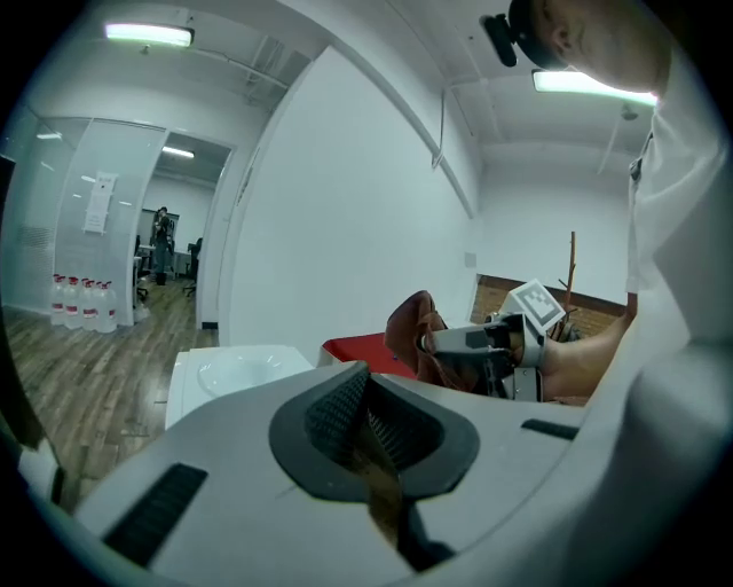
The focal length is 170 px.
Q: Camera-to-surface at (255, 189) range in millimetres?
A: 440 mm
Q: Estimate depth: the cloth at (411, 334). (Unit: millimetres)
A: 230 mm
Q: The surface at (487, 158): more than 4000 mm from the lens or not?
A: no
Q: what depth is the surface at (283, 147) at
(Unit: millimetres)
A: 455 mm
Q: How far is the cloth at (411, 334) to the surface at (432, 271) in millimetres?
A: 1291 mm
Q: Work out which of the surface at (432, 271) and the surface at (363, 354) is closer to the camera.
A: the surface at (363, 354)
Q: Give me the depth of the surface at (458, 138). (Unit: millimetres)
A: 1306 mm
